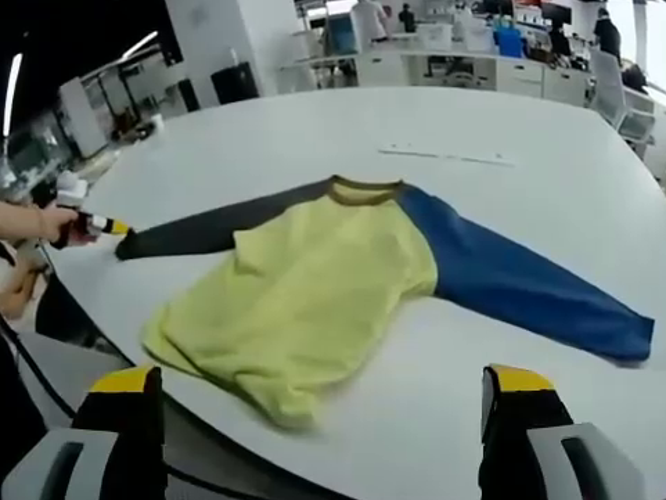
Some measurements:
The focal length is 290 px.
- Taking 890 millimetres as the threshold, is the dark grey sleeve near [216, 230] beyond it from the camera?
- No
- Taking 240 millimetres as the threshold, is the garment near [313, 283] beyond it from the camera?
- Yes
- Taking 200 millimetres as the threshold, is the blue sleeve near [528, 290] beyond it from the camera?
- Yes
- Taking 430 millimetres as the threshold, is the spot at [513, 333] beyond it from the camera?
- No
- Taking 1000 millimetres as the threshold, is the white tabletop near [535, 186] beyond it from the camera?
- No
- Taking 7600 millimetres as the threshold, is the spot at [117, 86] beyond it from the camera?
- No
